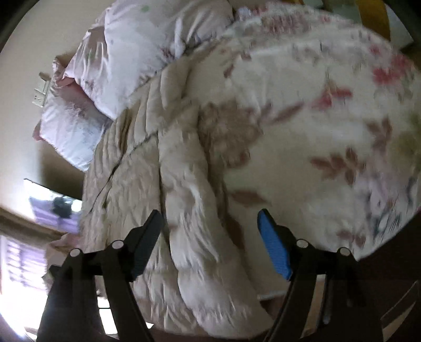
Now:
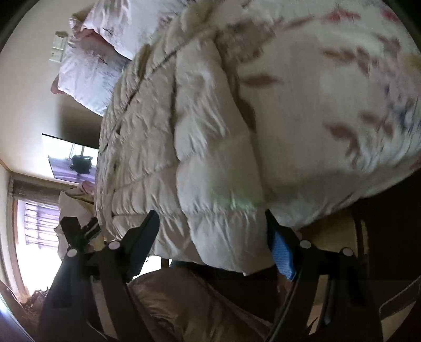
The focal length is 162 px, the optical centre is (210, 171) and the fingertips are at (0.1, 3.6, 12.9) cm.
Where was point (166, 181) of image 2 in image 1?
[167, 284]
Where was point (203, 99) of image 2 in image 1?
[194, 220]
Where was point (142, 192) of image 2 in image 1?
[145, 285]
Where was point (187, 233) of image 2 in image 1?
[193, 319]
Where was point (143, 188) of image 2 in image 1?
[145, 282]
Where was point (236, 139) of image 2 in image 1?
[229, 264]
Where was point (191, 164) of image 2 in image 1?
[192, 279]
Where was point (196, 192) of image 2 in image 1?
[200, 299]
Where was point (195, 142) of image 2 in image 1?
[192, 261]
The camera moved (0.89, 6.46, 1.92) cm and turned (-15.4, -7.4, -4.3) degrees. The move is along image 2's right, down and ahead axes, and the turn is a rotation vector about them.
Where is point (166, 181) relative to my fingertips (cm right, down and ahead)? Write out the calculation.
Same point in image 1: (167, 284)
Lens distortion: too large to triangulate
Depth ≈ 14.9 cm
Right of the camera = (x - centre x) * depth / focal length = (166 - 210) * 14.9 / 162 = -4.0 cm
Down from the camera = (y - centre y) * depth / focal length = (181 - 171) * 14.9 / 162 = 0.9 cm
Offset = (right, down, depth) - fingertips = (-4.0, 0.9, 14.9) - (0.1, 3.6, 12.9) = (-4.1, -2.7, 2.0) cm
Would the fingertips close on that exact spot? no
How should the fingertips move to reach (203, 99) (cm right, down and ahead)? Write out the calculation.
Same point in image 1: (194, 220)
Lens distortion: too large to triangulate
Depth ≈ 12.9 cm
Right of the camera ≈ -0.6 cm
Down from the camera ≈ -6.2 cm
Offset = (right, down, depth) - fingertips = (-0.6, -6.2, 12.9) - (0.1, 3.6, 12.9) = (-0.7, -9.8, 0.0) cm
Would the fingertips close on that exact spot? no
